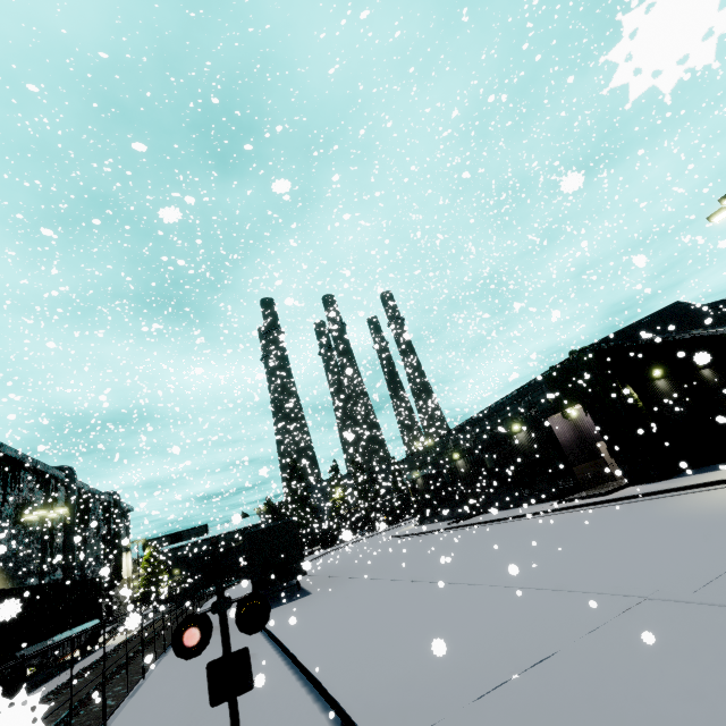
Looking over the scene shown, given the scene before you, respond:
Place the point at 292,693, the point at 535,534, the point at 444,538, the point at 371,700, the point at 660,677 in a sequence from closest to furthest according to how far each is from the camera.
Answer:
1. the point at 660,677
2. the point at 371,700
3. the point at 292,693
4. the point at 535,534
5. the point at 444,538

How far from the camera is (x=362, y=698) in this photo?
5789 millimetres

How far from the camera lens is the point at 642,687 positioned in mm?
4016

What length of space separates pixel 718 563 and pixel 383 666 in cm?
702

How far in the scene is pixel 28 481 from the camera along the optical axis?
33.2 m

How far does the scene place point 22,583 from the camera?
30.0 metres

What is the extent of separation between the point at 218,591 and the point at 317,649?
6.30 metres

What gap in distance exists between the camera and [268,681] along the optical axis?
932 centimetres

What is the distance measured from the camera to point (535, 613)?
6984mm

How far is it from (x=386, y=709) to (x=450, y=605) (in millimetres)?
4472

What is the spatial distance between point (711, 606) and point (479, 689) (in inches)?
142

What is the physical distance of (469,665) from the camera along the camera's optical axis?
577 cm

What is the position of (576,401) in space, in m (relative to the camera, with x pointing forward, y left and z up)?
(22.67, -13.36, -2.37)

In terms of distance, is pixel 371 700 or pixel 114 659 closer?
pixel 371 700

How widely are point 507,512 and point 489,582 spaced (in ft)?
65.3

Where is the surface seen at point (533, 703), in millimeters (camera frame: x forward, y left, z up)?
(4328, -2036, -4064)

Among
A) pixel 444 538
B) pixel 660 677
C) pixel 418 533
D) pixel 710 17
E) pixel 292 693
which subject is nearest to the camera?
pixel 710 17

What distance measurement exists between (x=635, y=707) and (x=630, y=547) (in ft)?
26.9

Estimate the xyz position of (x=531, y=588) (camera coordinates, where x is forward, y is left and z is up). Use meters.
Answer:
(8.47, -3.93, -5.25)

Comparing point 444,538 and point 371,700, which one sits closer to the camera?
point 371,700

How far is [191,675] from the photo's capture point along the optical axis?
11.1 meters

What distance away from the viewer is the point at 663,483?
17.8 metres

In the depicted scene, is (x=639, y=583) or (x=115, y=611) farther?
(x=115, y=611)
